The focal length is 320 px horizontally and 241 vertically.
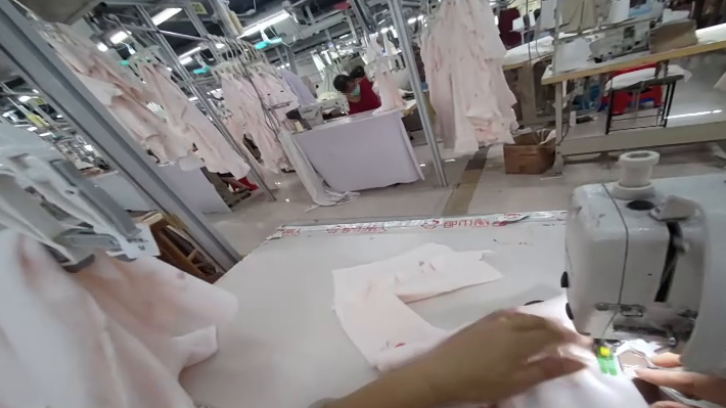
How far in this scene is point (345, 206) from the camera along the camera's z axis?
2818 millimetres

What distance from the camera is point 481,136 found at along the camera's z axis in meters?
2.330

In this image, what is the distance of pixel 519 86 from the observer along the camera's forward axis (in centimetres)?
311.7

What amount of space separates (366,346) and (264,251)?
0.399 m

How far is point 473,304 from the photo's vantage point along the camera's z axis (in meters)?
0.380

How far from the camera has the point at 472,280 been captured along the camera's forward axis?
41.6 cm

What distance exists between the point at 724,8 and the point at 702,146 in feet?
13.835

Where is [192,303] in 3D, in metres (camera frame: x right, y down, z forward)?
(-0.179, 0.138, 0.315)

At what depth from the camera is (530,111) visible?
10.681ft

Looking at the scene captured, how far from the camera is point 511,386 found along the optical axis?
0.757 feet

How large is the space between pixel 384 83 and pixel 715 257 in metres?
2.545

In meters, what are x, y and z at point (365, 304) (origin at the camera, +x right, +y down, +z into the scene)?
(0.002, 0.172, 0.393)

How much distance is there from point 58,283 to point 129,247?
6.7 centimetres

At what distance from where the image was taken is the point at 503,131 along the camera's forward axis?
2.317 meters

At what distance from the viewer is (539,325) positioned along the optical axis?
268mm

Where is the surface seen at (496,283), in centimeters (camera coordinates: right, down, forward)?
(17.3, 13.9, 40.4)

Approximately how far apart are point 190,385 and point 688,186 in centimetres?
53.9

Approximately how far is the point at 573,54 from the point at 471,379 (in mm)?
2140
